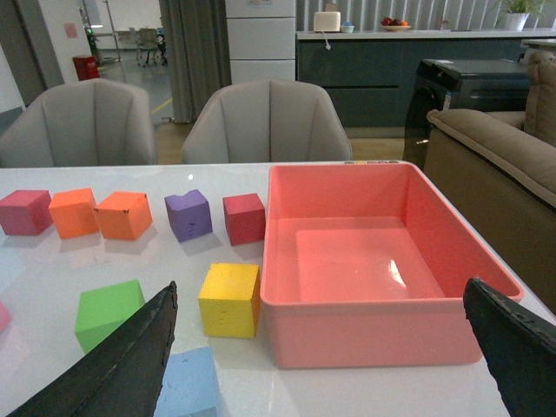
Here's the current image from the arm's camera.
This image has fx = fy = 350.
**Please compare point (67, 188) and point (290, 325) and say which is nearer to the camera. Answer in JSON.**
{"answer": "point (290, 325)"}

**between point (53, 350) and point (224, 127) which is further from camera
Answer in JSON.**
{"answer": "point (224, 127)"}

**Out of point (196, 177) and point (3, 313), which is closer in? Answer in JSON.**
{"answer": "point (3, 313)"}

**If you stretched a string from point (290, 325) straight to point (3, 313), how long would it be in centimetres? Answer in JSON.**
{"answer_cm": 36.5}

